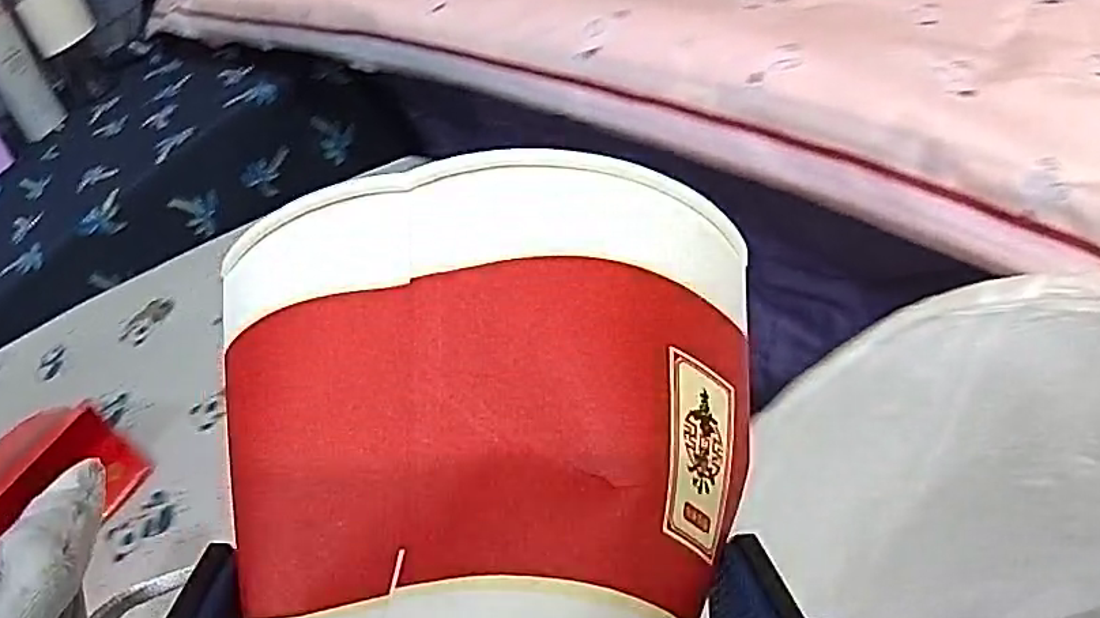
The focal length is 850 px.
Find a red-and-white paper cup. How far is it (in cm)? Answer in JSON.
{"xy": [489, 369], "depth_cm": 10.7}
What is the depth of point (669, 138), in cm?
39.1
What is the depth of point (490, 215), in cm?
11.7
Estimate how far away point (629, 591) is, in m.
0.10
